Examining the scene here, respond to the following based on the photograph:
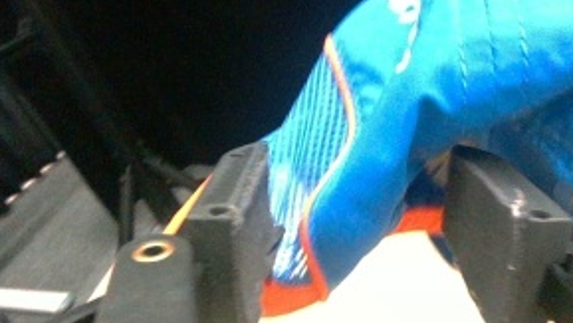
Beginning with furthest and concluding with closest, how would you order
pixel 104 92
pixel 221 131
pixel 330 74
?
pixel 221 131 → pixel 104 92 → pixel 330 74

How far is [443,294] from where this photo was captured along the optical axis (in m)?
0.410

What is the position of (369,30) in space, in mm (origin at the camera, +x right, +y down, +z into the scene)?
(20, -32, 104)

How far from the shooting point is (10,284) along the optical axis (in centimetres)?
169.4

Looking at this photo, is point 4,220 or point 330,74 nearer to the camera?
point 330,74

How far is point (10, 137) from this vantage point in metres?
2.248

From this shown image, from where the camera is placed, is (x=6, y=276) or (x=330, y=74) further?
(x=6, y=276)

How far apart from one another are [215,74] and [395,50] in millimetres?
1332

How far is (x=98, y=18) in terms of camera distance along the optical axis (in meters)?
1.368

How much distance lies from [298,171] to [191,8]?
125.4cm

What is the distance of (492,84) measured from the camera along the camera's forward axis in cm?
8.5

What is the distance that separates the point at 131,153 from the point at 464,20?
1506 millimetres

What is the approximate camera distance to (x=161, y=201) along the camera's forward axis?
1626mm

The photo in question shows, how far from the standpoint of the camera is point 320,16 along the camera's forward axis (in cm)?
114.5

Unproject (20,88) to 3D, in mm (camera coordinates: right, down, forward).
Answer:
(-752, -208, 1278)

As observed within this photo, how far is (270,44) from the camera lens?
1246 mm

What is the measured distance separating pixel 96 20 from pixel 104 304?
1490 mm

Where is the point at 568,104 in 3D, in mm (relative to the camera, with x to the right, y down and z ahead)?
(61, -12, 88)

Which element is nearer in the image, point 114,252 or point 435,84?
point 435,84

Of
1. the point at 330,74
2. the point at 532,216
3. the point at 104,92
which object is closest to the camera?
the point at 532,216

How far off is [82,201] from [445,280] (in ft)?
6.481

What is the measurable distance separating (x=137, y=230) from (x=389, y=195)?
1729 millimetres

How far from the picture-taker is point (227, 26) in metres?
1.261
